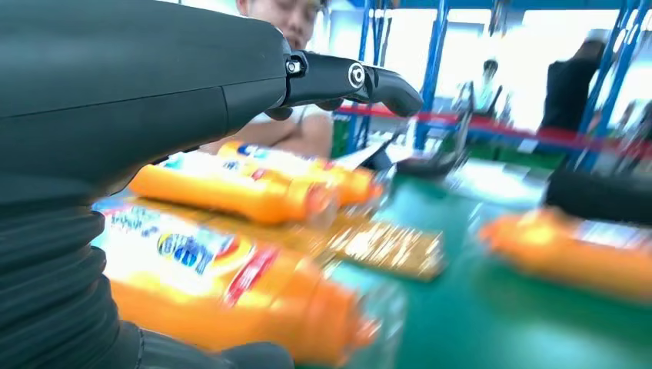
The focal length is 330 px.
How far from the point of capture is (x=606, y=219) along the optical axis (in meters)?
0.470
